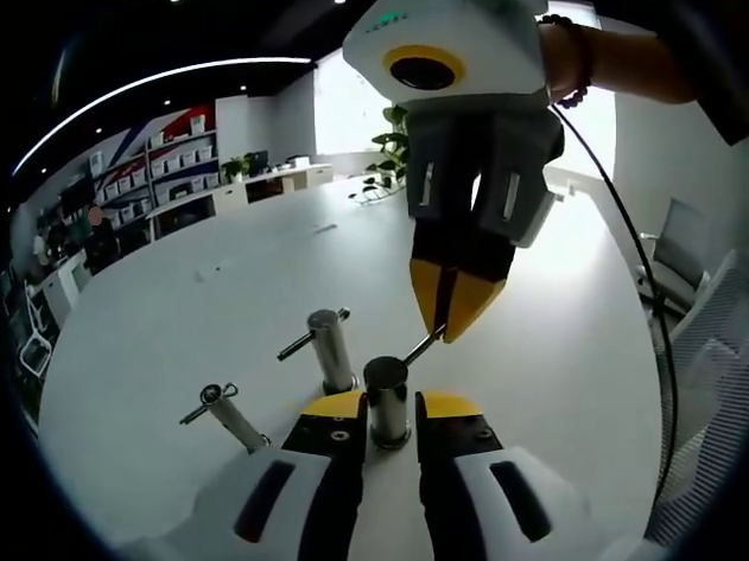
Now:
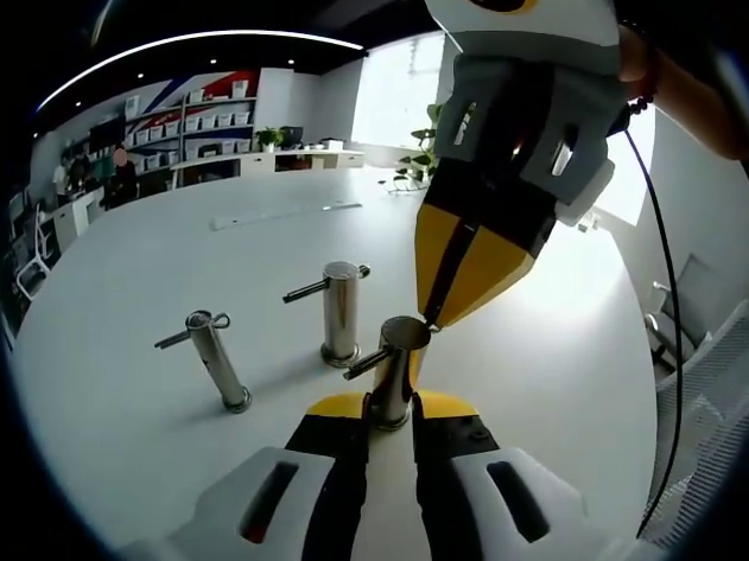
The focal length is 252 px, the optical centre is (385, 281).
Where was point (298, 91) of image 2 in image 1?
[255, 115]
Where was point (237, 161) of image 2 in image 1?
[210, 198]
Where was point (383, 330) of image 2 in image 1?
[367, 373]
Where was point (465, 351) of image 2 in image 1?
[458, 359]
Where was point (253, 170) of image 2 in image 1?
[226, 205]
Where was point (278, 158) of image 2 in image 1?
[248, 186]
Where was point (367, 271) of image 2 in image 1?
[347, 313]
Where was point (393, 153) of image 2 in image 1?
[359, 160]
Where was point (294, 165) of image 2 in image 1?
[266, 190]
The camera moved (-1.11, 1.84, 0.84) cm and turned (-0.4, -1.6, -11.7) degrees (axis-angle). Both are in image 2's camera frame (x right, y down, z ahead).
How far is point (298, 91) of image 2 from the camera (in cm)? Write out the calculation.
Same point in image 1: (255, 115)
Lens distortion: too large to triangulate
Depth ≈ 397.4 cm
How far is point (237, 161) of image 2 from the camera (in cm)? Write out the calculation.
Same point in image 1: (210, 198)
Lens distortion: too large to triangulate
Depth ≈ 216.9 cm
